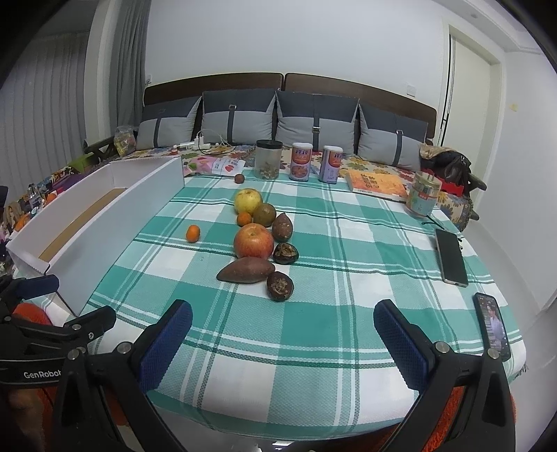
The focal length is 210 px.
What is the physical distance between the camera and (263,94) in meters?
1.254

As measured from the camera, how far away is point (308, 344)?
245 mm

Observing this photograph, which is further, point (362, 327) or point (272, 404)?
point (362, 327)

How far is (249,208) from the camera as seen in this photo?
45.0 cm

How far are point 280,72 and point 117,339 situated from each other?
5.845ft

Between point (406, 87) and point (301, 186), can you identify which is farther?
point (406, 87)

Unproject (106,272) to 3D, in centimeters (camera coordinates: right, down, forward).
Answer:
(-32.3, 6.1, 29.3)

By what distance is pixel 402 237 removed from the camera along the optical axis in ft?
1.484

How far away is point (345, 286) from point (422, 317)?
144 mm

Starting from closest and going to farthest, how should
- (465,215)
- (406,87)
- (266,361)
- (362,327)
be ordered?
(266,361) → (362,327) → (465,215) → (406,87)

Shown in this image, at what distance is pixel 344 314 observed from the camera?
0.929 feet

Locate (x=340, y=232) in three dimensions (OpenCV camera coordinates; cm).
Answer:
(12.7, -1.4, 45.2)

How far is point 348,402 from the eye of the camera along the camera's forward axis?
0.593 ft

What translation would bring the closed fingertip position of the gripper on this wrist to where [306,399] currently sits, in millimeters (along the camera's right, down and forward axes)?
(26, 139, 55)

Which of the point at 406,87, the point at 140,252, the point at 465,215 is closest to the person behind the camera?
the point at 140,252

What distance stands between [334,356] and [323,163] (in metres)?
0.578

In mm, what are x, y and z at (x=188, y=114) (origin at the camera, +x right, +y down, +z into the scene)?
(-721, -955, 1332)

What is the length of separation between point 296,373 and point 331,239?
0.921ft

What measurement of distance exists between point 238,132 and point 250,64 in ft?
2.095

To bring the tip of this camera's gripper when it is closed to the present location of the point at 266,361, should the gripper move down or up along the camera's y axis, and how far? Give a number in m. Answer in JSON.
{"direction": "down", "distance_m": 0.107}

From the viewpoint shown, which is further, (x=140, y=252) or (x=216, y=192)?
(x=216, y=192)

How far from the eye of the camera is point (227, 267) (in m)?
0.312

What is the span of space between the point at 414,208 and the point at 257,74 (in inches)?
58.74

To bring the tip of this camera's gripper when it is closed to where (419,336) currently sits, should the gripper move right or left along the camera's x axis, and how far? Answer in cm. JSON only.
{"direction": "right", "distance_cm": 5.7}

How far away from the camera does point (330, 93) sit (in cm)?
128.8

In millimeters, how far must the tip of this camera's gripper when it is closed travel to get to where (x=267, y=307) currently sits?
170

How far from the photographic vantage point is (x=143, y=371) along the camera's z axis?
5.4 cm
